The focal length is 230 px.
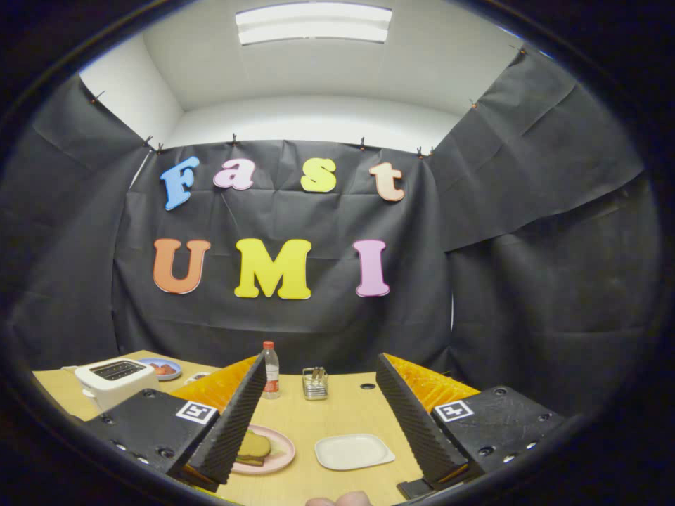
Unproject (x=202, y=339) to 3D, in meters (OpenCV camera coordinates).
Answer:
(-0.613, 0.452, 0.830)

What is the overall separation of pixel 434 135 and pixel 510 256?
140.6cm

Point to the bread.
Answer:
[255,445]

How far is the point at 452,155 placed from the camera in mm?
1011

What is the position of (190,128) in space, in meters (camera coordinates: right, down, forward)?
(-1.199, -1.205, 1.286)

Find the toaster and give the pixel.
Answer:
(116, 380)

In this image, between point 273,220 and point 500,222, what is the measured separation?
102.6 cm

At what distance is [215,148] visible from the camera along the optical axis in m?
1.090

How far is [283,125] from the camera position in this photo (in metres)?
1.363

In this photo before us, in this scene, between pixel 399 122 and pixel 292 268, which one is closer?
pixel 292 268

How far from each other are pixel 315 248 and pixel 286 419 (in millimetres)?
837

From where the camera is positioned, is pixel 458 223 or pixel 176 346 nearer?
pixel 176 346

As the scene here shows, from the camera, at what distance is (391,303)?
3.533ft

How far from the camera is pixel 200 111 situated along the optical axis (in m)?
1.357

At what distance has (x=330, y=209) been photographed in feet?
3.733

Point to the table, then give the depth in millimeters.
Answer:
(300, 421), 419 millimeters

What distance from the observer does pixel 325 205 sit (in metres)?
1.129

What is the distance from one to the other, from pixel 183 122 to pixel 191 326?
1.924 metres

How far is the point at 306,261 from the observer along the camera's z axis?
1047 millimetres

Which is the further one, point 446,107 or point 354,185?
point 446,107
